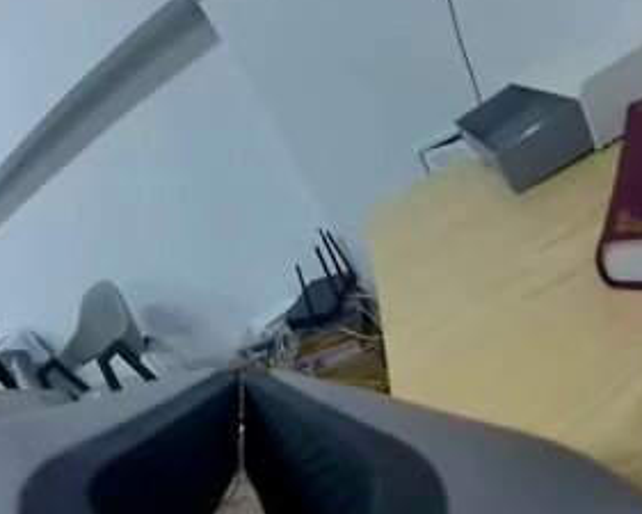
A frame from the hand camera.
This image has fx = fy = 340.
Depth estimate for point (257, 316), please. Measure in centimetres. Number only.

127.9

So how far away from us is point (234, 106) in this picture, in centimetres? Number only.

105.9

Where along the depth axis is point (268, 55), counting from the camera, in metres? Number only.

0.916

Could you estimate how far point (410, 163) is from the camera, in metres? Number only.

1.038

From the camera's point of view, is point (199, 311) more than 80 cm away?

Yes.

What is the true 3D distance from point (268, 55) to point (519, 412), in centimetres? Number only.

103.0

